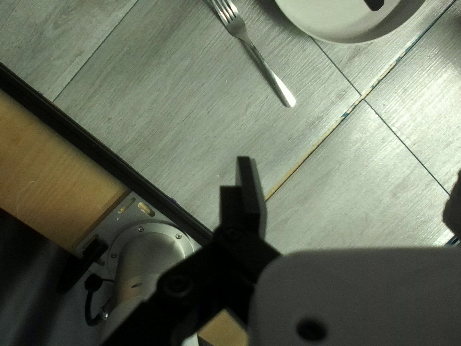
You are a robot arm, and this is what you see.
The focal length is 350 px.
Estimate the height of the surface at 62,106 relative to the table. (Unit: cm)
approx. 0.0 cm
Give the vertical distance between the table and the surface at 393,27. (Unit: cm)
approx. 2.0 cm
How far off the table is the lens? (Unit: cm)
approx. 47.1 cm
